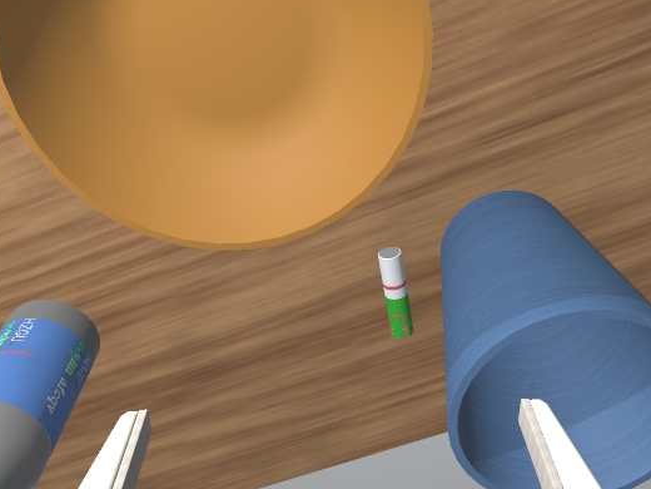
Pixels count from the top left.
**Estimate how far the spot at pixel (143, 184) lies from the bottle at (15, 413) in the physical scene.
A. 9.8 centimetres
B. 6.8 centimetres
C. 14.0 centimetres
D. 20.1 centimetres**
A.

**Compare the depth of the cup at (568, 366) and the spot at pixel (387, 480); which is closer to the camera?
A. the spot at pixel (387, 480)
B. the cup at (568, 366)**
B.

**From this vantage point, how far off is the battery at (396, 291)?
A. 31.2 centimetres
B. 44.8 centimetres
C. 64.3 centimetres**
A.

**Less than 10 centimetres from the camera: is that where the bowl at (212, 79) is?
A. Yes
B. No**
B.

